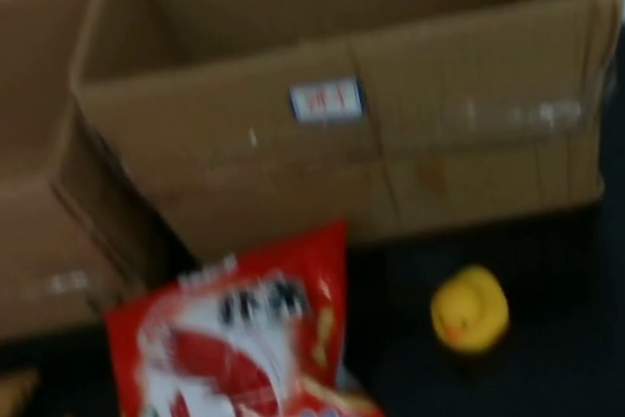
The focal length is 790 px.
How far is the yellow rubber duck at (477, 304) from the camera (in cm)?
47.8
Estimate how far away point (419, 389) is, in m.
0.471
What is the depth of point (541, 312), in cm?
49.4
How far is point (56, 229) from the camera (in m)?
0.454
